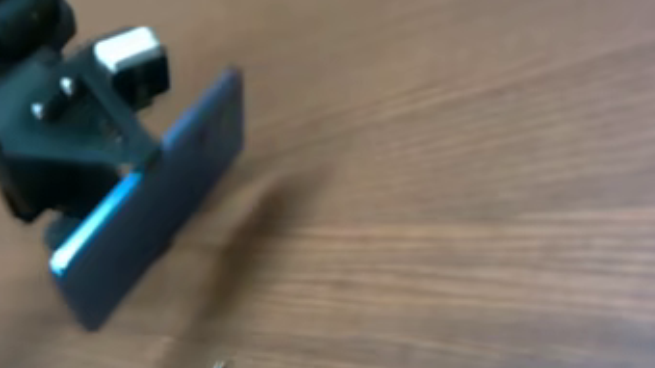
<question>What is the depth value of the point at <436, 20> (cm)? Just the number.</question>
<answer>47.4</answer>
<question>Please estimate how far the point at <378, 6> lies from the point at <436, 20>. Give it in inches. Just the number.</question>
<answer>3.1</answer>
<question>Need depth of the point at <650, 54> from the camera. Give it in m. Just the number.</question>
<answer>0.341</answer>
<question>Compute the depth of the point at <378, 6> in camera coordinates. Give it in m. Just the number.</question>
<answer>0.538</answer>
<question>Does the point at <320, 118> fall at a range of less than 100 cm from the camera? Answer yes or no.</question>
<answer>yes</answer>
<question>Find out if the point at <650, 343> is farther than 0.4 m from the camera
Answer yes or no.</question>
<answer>no</answer>
